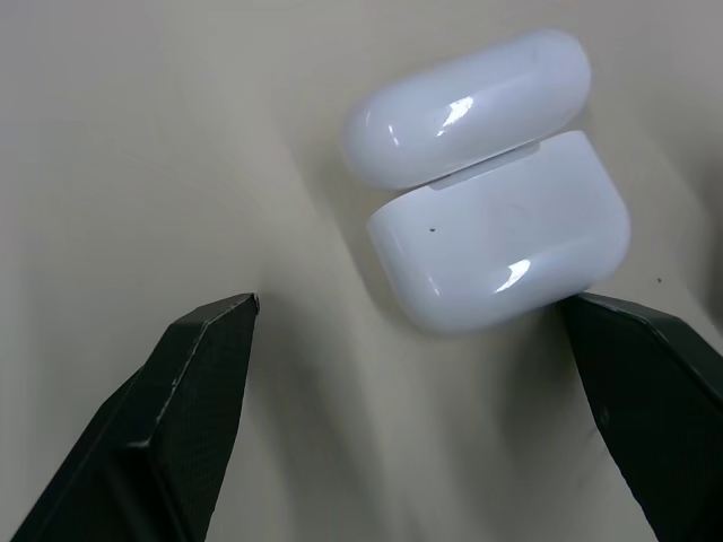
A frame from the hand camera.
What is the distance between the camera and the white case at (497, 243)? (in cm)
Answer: 7.9
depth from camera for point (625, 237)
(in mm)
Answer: 79
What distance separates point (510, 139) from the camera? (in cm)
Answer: 8.0
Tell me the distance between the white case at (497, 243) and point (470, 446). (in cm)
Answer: 4.3
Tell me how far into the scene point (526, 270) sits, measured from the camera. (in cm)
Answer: 7.8
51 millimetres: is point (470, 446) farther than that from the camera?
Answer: Yes
